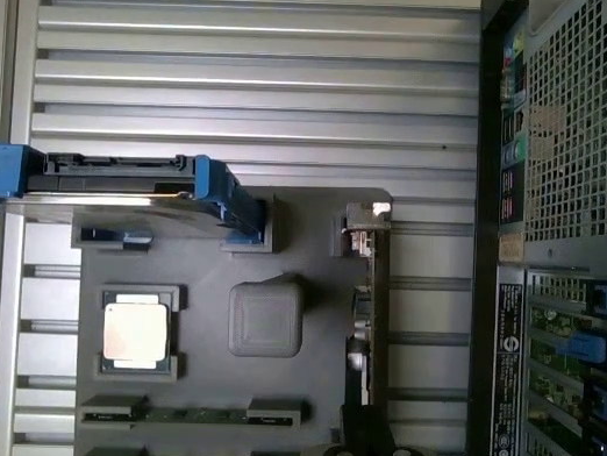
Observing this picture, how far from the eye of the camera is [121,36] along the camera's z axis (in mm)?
347

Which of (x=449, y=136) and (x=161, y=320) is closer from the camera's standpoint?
(x=161, y=320)

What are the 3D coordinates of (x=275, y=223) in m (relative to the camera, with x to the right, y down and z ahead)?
(-0.018, -0.002, 0.294)

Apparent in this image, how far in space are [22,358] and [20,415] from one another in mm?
40

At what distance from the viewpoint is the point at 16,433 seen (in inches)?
12.97

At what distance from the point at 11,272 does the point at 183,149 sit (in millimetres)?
152

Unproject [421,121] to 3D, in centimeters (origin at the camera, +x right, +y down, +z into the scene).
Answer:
(8.5, -7.7, 32.9)

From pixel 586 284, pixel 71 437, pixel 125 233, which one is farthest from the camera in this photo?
pixel 71 437

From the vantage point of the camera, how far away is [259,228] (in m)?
0.28

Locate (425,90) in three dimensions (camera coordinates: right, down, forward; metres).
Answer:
(0.088, -0.100, 0.330)

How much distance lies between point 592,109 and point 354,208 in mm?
116

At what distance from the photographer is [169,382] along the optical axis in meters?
0.31

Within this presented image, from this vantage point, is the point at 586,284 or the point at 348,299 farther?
the point at 348,299

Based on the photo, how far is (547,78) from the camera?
0.815 feet

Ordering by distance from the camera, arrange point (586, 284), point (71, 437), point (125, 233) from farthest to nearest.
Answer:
point (71, 437) → point (125, 233) → point (586, 284)

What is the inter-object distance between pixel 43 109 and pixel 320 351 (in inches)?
10.56

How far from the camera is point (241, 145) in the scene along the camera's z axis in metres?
0.34

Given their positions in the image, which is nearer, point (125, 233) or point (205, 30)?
point (125, 233)

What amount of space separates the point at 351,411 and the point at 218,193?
0.09 m

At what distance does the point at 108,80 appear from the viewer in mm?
346

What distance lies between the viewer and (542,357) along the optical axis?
268mm

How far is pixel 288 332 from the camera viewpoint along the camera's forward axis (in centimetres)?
17.8

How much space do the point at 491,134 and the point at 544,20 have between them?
78 millimetres
